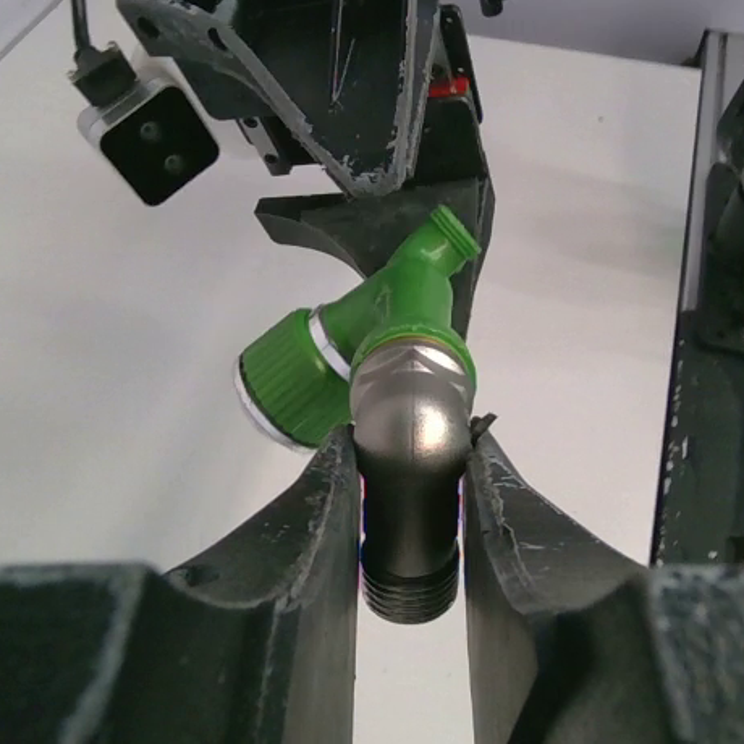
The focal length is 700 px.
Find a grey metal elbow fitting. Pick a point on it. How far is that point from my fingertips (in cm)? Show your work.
Where the fingertips would meet: pixel (415, 441), depth: about 14.9 cm
Grey metal elbow fitting: pixel (411, 392), depth: about 12.8 cm
Forward = object depth - fingertip depth = 12.8 - 14.9 = -2.1 cm
Right of the fingertips: about 0.0 cm
Down from the fingertips: about -1.2 cm
Total distance = sqrt(forward^2 + right^2 + down^2) = sqrt((-2.1)^2 + 0.0^2 + (-1.2)^2) = 2.4 cm
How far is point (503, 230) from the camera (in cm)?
57.3
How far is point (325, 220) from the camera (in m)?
0.28
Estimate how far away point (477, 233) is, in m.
0.26
